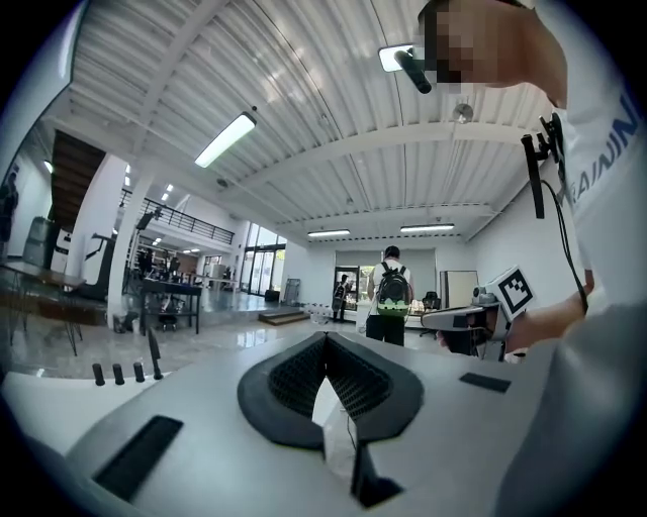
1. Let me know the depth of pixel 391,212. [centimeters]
Roughly 314.0 centimeters from the viewpoint.
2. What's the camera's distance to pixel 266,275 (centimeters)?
Approximately 552.2 centimeters.
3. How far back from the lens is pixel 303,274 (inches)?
The depth is 233.7 inches.
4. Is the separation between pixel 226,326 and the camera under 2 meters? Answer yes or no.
no
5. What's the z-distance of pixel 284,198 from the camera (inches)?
Approximately 123.3 inches.
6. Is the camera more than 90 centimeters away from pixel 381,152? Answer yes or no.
yes
